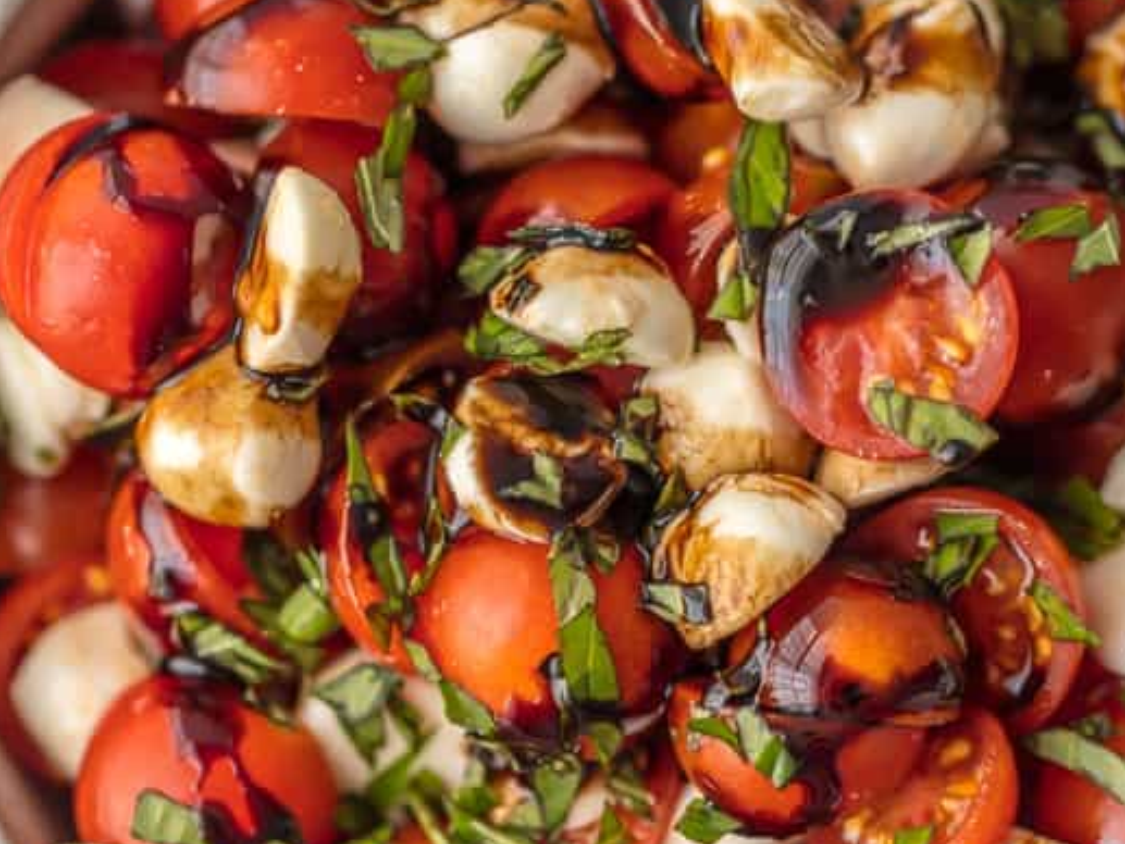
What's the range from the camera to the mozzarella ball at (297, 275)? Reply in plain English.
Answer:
From the lens, the mozzarella ball at (297, 275) is about 334 millimetres away.
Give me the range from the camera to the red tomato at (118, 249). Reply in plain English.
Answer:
Seen from the camera, the red tomato at (118, 249) lies at a depth of 344 millimetres.
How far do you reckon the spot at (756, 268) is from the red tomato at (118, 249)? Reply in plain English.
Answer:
The Euclidean distance from the spot at (756, 268) to the red tomato at (118, 249) measures 63 millimetres.
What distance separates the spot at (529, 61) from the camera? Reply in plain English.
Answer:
Relative to the camera, the spot at (529, 61) sits at a depth of 353 millimetres.
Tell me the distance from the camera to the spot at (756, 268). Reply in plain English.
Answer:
The spot at (756, 268) sits 344 millimetres from the camera.
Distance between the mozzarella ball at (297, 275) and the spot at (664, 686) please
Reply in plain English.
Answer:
The estimated distance from the spot at (664, 686) to the mozzarella ball at (297, 275) is 57 millimetres.
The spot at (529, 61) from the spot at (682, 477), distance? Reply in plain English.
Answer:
The spot at (529, 61) and the spot at (682, 477) sit about 45 millimetres from each other.
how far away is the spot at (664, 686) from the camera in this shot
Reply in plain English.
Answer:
The distance between the lens and the spot at (664, 686) is 351 millimetres.
